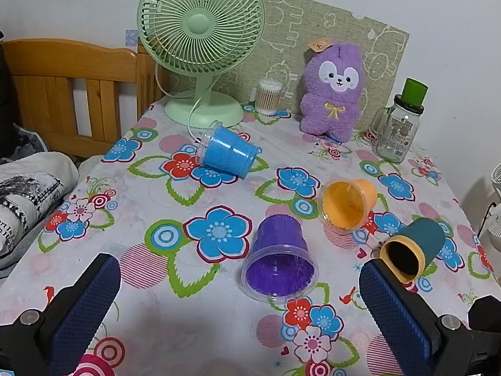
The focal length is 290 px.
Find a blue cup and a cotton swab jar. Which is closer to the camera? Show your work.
Blue cup: pixel (228, 151), depth ~ 42.9 cm
Cotton swab jar: pixel (269, 97), depth ~ 65.0 cm
Comparison: 42.9 < 65.0
Closer to the camera: blue cup
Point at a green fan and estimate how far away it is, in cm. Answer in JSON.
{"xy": [200, 34], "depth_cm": 42.7}
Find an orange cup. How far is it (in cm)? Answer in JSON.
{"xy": [348, 204], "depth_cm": 40.7}
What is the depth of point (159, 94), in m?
0.689
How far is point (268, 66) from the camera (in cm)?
65.7
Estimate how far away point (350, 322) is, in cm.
27.2
